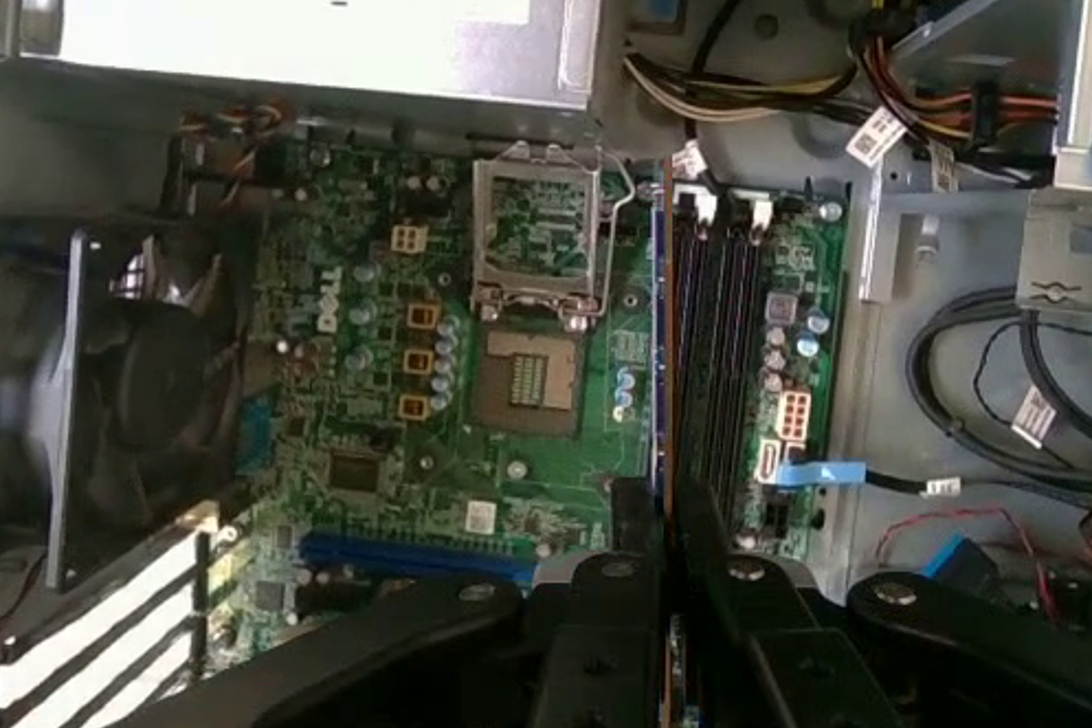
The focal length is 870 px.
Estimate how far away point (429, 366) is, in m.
0.34
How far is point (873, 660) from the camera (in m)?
0.10
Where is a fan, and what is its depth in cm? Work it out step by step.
Location: (110, 337)
Opposite edges: (97, 565), (112, 227)
Span in pixels = sqrt((112 - 97)^2 + (565 - 227)^2) = 338 px
Actual span: about 9.0 cm
Depth = focal length * actual span / span in pixels = 870 * 9.0 / 338 = 23.2 cm
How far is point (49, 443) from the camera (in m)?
0.21
